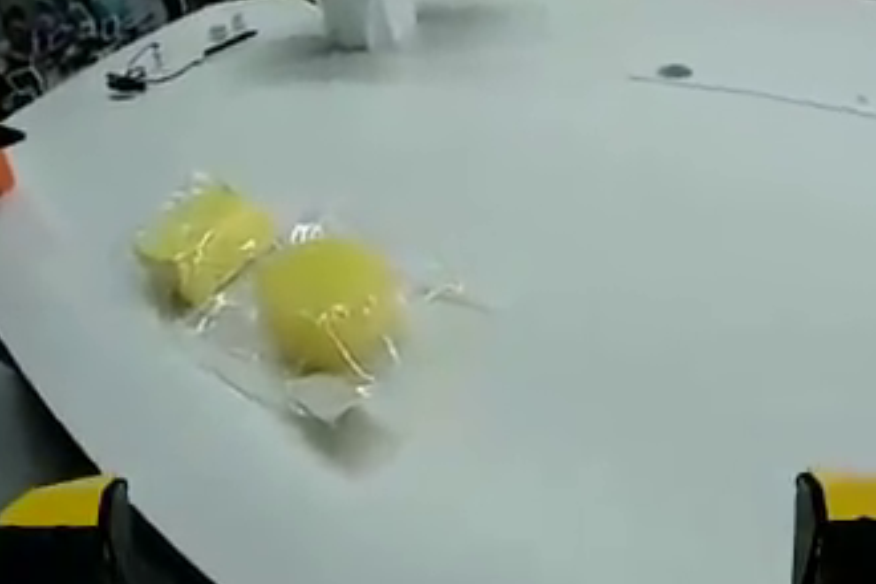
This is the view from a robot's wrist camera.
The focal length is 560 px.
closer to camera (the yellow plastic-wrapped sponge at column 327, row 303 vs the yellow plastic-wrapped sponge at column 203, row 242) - The yellow plastic-wrapped sponge at column 327, row 303.
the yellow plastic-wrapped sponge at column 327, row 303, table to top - 4cm.
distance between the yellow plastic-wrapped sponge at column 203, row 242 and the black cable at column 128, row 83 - 79cm.
